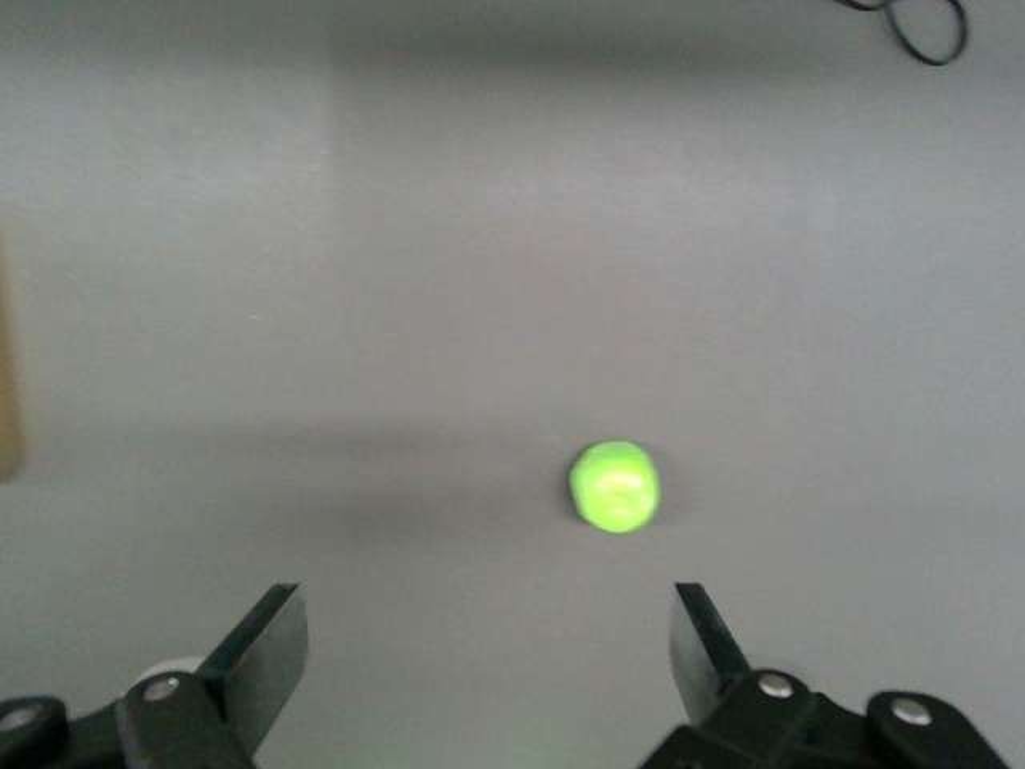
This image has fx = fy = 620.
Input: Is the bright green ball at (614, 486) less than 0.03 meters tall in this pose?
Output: No
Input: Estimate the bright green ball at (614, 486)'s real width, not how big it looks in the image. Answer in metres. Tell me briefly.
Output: 0.074 meters or so.
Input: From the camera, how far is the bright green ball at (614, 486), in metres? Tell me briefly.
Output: Depth: 0.513 meters.
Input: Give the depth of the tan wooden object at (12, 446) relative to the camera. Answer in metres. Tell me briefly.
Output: Maybe 0.585 meters.
